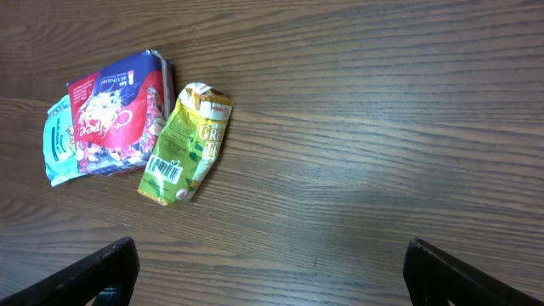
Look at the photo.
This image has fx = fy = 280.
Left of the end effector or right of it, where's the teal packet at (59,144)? Left.
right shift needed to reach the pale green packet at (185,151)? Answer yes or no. No.
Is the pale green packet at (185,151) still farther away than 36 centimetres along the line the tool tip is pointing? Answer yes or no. No.
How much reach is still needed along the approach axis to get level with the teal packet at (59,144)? 25.9 centimetres.
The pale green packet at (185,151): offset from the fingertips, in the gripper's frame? Left 9.1 centimetres / down 5.2 centimetres / forward 19.8 centimetres.
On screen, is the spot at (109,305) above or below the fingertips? Below.
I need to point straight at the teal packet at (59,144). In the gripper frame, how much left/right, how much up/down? Left 27.9 centimetres / down 7.0 centimetres.
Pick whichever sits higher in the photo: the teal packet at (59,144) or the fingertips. The teal packet at (59,144).
